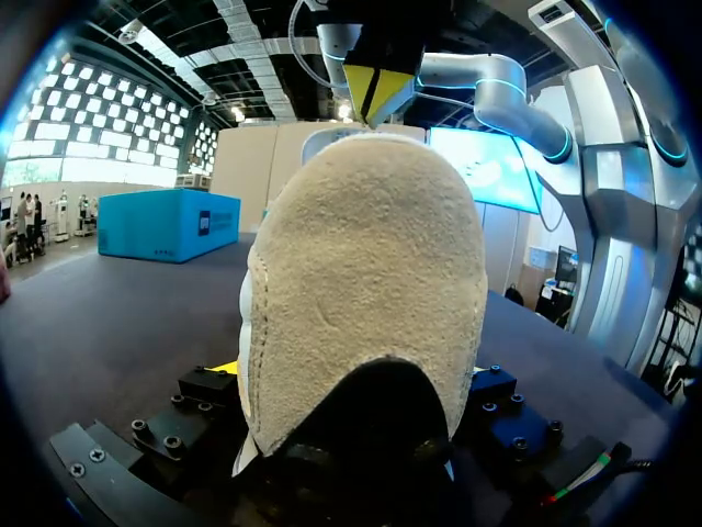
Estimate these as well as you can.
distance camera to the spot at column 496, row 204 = 1.566 m
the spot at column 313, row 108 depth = 4.921 m
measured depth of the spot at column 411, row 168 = 0.060 m
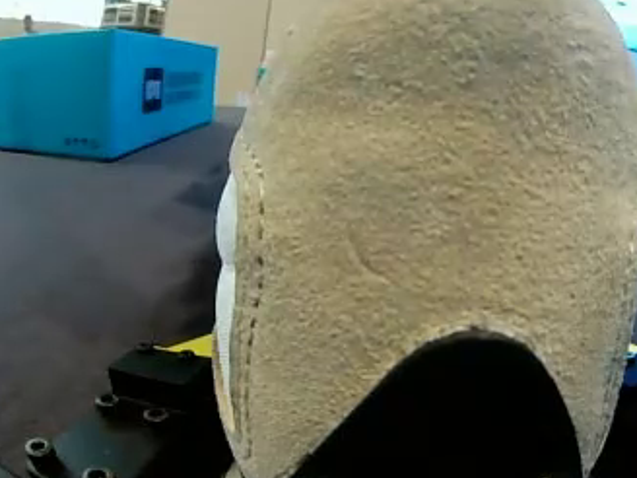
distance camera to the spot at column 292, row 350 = 0.063 m
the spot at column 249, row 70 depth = 2.366 m
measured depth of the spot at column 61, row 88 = 0.380 m
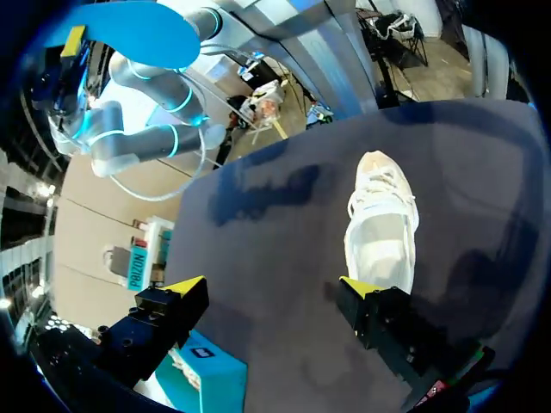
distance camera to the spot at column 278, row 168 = 0.496 m
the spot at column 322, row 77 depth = 0.540 m
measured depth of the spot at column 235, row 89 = 2.364 m
